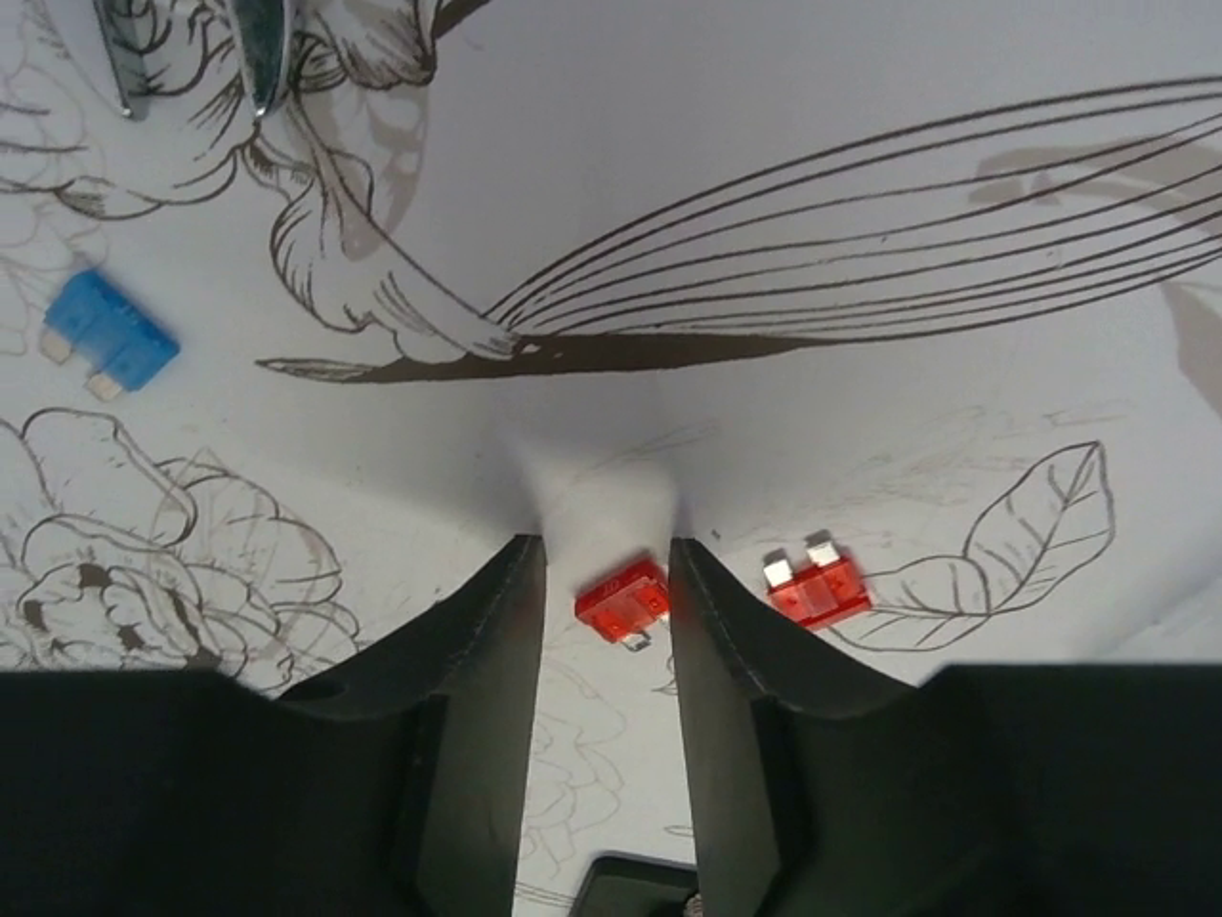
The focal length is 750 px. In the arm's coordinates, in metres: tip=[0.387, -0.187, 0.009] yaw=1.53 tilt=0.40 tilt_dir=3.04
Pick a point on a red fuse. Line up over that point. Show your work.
Red fuse: pixel (625, 602)
Where the gripper would land: (580, 543)
Offset right in the picture: about 0.009 m
Offset up in the picture: about -0.013 m
Picture right, in the arm's axes = (cos(yaw), sin(yaw)) = (cos(1.53), sin(1.53)) = (0.041, 0.999)
Picture up, in the arm's axes = (-sin(yaw), cos(yaw)) = (-0.999, 0.041)
Move = offset right * picture right + offset up * picture up = 0.009 * (0.041, 0.999) + (-0.013) * (-0.999, 0.041) = (0.013, 0.008) m
Goal = tip + move = (0.387, -0.187) + (0.013, 0.008) = (0.400, -0.179) m
Length of the move = sqrt(0.013^2 + 0.008^2) = 0.015 m
Lined up already (within 0.02 m)? 0.015 < 0.02, so yes
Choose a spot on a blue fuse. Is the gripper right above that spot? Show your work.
Blue fuse: pixel (113, 331)
Where the gripper would land: (580, 543)
Offset right in the picture: about -0.080 m
Offset up in the picture: about 0.046 m
Picture right, in the arm's axes = (cos(yaw), sin(yaw)) = (cos(1.53), sin(1.53)) = (0.041, 0.999)
Picture up, in the arm's axes = (-sin(yaw), cos(yaw)) = (-0.999, 0.041)
Move = offset right * picture right + offset up * picture up = -0.080 * (0.041, 0.999) + 0.046 * (-0.999, 0.041) = (-0.049, -0.078) m
Goal = tip + move = (0.387, -0.187) + (-0.049, -0.078) = (0.338, -0.265) m
Length of the move = sqrt((-0.049)^2 + (-0.078)^2) = 0.092 m
Lined up (within 0.02 m)? 0.092 >= 0.02, so no
